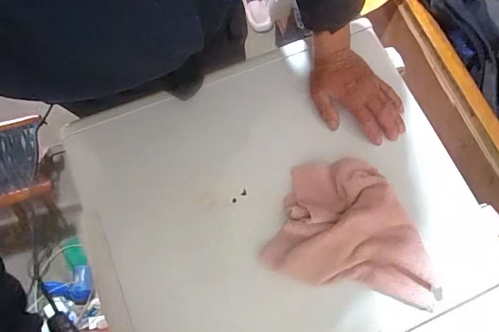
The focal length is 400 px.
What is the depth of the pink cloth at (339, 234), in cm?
52.3
